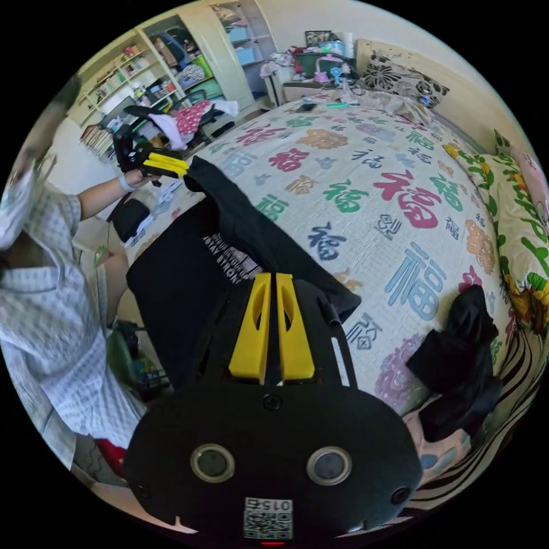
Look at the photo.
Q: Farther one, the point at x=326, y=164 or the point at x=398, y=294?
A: the point at x=326, y=164
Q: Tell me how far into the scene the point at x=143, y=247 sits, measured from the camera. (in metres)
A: 0.473 metres
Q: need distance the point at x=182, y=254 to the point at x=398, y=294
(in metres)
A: 0.534 metres
